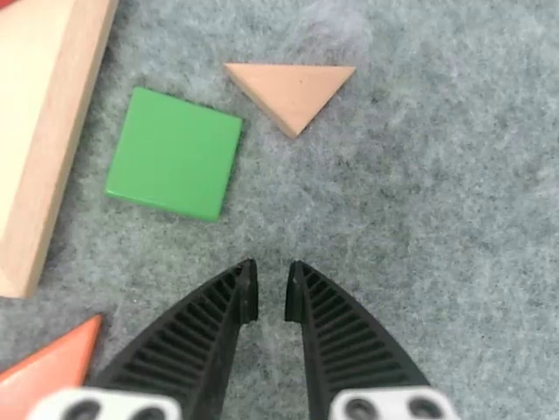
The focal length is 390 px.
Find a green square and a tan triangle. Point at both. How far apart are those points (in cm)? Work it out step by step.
Green square: pixel (175, 154), depth ≈ 12.0 cm
Tan triangle: pixel (292, 88), depth ≈ 13.3 cm
Difference across the image ≈ 4.3 cm
Depth difference = 13.3 - 12.0 = 1.3 cm
Distance = √(difference across the image² + depth difference²) = √(4.3² + 1.3²) = 4.5 cm
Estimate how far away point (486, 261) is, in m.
0.16
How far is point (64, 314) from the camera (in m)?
0.12
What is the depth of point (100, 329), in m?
0.12
